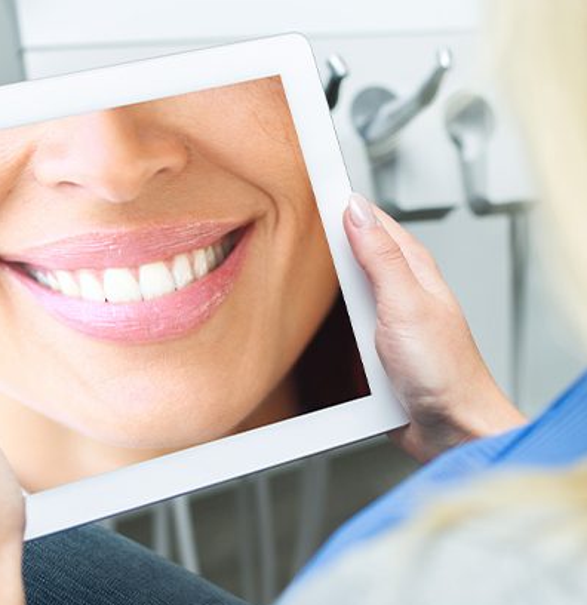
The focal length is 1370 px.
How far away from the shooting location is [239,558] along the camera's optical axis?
1736 mm

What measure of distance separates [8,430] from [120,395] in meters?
0.08

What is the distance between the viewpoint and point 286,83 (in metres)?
0.80

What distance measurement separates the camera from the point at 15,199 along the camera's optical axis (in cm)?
77

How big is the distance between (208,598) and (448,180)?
1.37 feet

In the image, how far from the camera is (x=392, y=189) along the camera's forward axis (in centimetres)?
107

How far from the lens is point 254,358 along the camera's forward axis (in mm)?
808

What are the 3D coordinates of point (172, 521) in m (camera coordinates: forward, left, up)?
(1.79, 0.16, -0.28)

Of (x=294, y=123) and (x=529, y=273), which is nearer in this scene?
(x=294, y=123)

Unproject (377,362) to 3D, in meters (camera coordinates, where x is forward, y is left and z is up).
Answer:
(0.79, -0.05, -0.03)

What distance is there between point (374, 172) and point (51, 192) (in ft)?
1.19

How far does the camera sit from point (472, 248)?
1.44 m

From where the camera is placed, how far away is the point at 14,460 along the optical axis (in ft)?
2.29

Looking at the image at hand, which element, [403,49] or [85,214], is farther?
[403,49]

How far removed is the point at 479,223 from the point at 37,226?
739mm

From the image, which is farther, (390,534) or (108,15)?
(108,15)

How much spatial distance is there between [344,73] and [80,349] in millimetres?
286

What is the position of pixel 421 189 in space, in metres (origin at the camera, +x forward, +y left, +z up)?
(1.08, -0.10, 0.09)

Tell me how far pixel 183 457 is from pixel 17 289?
136 mm

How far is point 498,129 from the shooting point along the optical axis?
1.11m

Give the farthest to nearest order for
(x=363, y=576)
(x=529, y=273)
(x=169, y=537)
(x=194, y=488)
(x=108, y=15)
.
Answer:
(x=169, y=537), (x=529, y=273), (x=108, y=15), (x=194, y=488), (x=363, y=576)

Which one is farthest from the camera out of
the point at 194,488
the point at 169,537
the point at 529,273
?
the point at 169,537

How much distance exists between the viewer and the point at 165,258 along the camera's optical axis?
0.81 m
